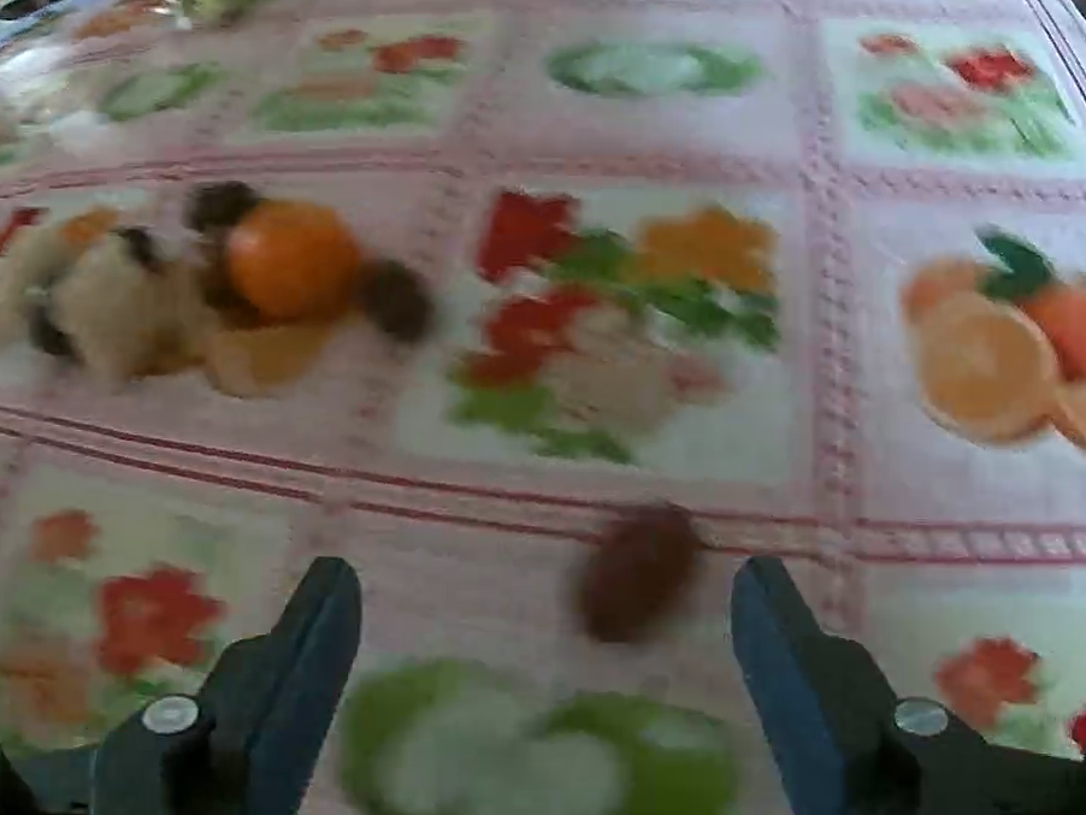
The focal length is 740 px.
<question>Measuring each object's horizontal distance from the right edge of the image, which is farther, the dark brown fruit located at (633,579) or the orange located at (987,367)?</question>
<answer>the dark brown fruit</answer>
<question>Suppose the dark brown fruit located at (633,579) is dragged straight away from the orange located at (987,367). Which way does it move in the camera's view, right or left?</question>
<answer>left</answer>
